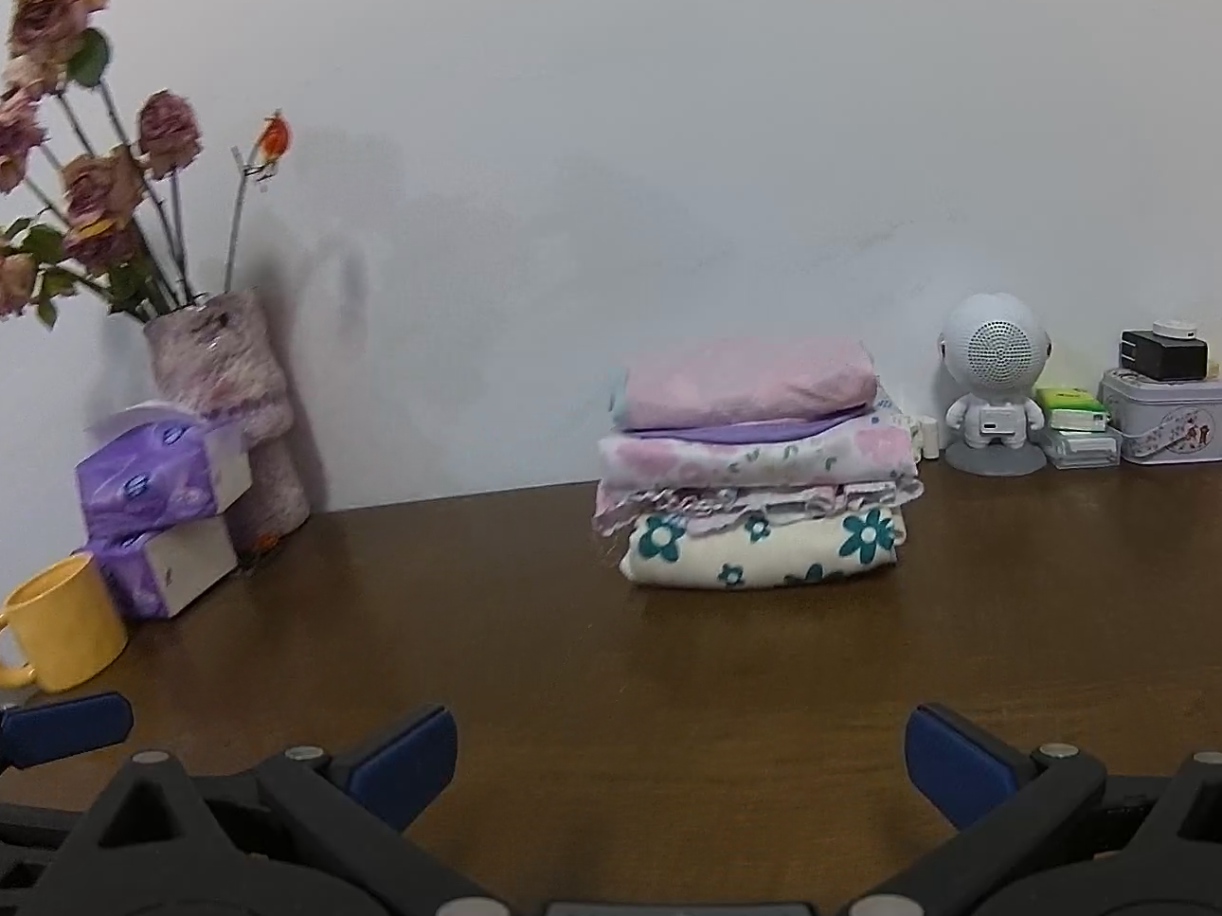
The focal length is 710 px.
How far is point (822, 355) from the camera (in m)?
0.367
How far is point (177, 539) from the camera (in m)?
0.478
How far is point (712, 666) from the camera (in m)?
0.336
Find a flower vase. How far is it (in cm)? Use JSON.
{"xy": [211, 356], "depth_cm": 52.0}
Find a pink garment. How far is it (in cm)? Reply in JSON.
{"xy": [722, 382], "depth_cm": 37.7}
